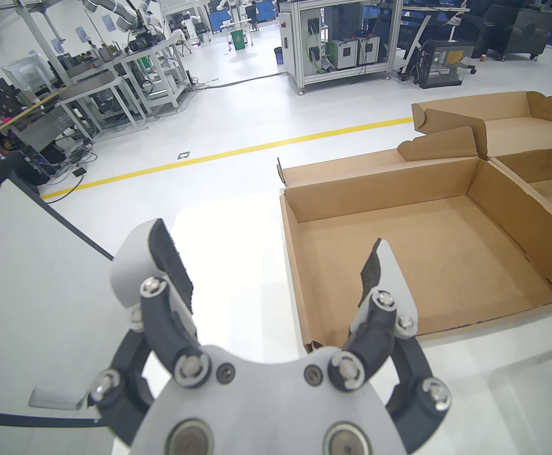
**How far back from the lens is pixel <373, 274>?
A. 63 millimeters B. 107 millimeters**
B.

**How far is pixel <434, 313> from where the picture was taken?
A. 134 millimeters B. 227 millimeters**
B.

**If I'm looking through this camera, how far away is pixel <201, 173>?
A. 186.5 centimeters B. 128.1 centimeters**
A.

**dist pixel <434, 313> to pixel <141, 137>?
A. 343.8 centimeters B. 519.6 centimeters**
A.

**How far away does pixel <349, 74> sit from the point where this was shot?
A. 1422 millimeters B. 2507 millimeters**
B.

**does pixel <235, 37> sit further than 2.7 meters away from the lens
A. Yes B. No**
A.

